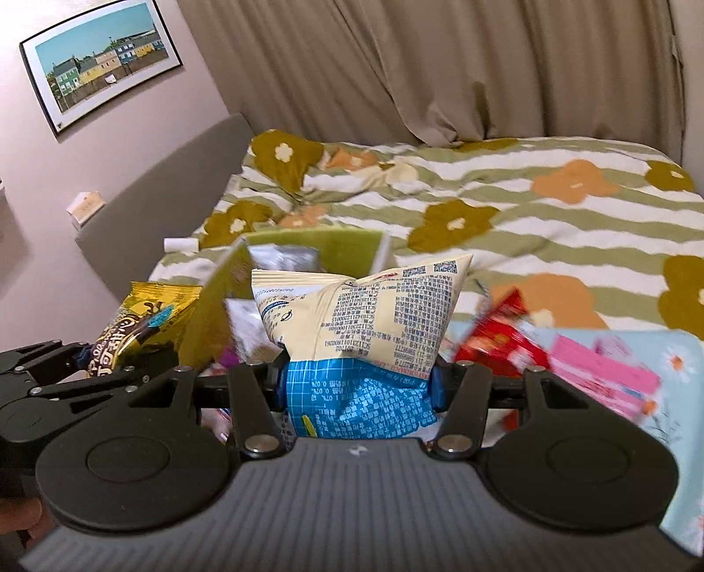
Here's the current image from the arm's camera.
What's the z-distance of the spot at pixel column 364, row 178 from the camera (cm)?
114.2
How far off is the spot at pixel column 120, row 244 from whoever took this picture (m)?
1.041
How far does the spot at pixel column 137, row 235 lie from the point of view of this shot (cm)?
109.8
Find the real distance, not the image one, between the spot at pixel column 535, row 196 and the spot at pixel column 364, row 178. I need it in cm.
59.5
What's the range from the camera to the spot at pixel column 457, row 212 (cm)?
88.8
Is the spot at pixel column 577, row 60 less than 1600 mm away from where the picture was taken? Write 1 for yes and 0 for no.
1
